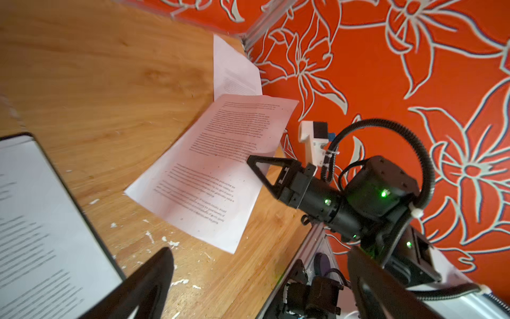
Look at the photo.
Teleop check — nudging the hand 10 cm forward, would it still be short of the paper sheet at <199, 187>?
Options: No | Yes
Yes

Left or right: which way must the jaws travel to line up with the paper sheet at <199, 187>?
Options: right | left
left

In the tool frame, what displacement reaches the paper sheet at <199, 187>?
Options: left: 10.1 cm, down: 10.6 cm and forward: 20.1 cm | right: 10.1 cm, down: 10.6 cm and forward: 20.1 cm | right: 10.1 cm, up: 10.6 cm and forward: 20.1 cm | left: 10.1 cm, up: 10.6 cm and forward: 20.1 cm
left: 10.1 cm, down: 10.6 cm and forward: 20.1 cm

